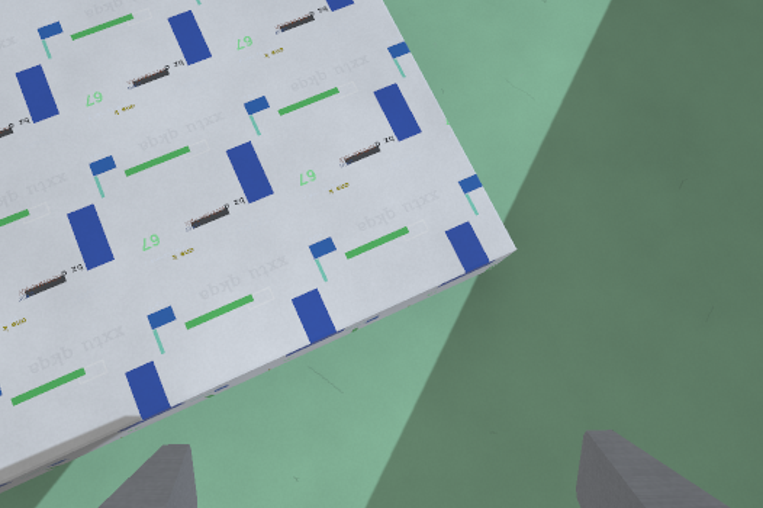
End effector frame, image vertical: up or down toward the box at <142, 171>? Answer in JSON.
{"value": "up"}
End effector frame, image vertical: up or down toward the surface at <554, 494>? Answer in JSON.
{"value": "down"}
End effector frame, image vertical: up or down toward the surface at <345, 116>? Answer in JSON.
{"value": "up"}
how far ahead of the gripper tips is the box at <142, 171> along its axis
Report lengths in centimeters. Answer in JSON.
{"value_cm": 11.3}
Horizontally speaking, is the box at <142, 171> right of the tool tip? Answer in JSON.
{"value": false}
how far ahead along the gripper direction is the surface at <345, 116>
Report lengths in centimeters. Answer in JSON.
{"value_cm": 12.6}
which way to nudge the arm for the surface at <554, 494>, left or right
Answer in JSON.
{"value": "right"}
